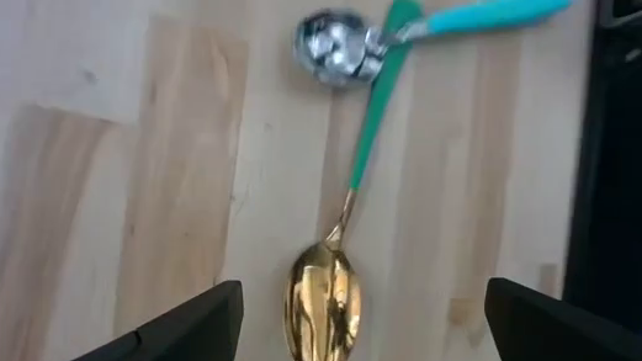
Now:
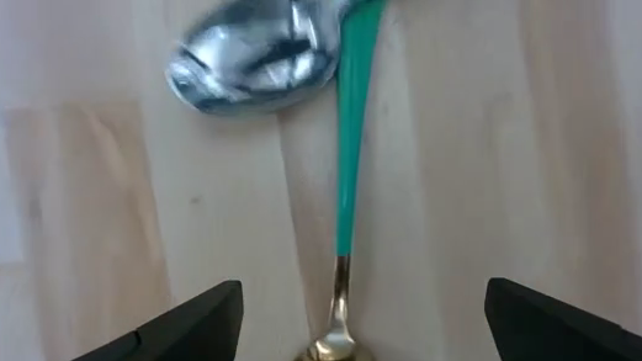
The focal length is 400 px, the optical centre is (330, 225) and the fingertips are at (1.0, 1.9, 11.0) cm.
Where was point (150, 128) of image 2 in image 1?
[252, 67]
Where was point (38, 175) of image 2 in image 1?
[164, 68]
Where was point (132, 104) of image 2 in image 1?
[245, 45]
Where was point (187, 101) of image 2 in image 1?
[296, 56]
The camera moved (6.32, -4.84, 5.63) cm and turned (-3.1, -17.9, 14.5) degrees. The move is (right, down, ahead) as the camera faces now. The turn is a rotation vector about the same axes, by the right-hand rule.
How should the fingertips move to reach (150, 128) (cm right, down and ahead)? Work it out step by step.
Same point in image 1: (252, 67)
Lens distortion: small
With the camera's turn undone = (252, 67) rotated by (3.1, 17.9, -14.5) degrees = (337, 55)
Disparity in x = 337 - 150 = 187 px
Pixels from centre = 337 - 330 = 7 px
Depth = (focal length · move right - pixels from centre · move ahead) / disparity = (400 · 6.32 - 7 · 5.63) / 187 = (2528 - 39.41) / 187 = 2488.59 / 187 = 13.3 cm
Right of the camera = (x - centre x) · depth / focal length = (150 - 330) · 13.3 / 400 = -6.0 cm
Down from the camera = (y - centre y) · depth / focal length = (128 - 225) · 13.3 / 400 = -3.2 cm
Offset = (right, down, depth) - fingertips = (-6.0, -3.2, 13.3) - (1.0, 1.9, 11.0) = (-7.0, -5.1, 2.3) cm
Is that point where the fingertips would close? no
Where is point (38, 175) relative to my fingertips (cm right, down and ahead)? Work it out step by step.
Same point in image 1: (164, 68)
Lens distortion: small
With the camera's turn undone = (164, 68) rotated by (3.1, 17.9, -14.5) degrees = (261, 86)
Disparity in x = 261 - 38 = 223 px
Pixels from centre = 261 - 330 = -69 px
Depth = (focal length · move right - pixels from centre · move ahead) / disparity = (400 · 6.32 - (-69) · 5.63) / 223 = (2528 - (-388.47)) / 223 = 2916.47 / 223 = 13.1 cm
Right of the camera ≈ -9.7 cm
Down from the camera ≈ -1.7 cm
Offset = (right, down, depth) - fingertips = (-9.7, -1.7, 13.1) - (1.0, 1.9, 11.0) = (-10.7, -3.6, 2.1) cm
Is that point where the fingertips would close? no
